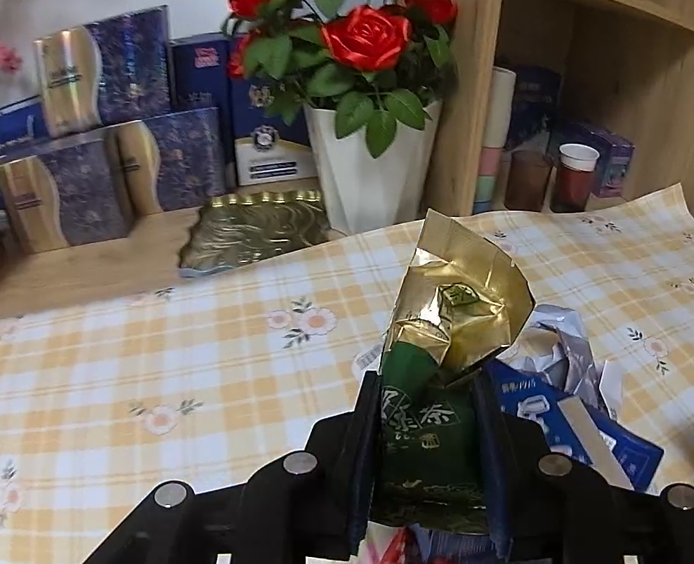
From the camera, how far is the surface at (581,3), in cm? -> 58.2 cm.
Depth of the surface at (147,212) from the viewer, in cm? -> 66.5 cm.
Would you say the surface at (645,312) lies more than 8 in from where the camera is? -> Yes.
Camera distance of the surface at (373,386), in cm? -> 11.3 cm.
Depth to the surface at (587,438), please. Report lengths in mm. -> 203 mm.
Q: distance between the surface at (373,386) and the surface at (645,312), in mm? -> 442 mm.
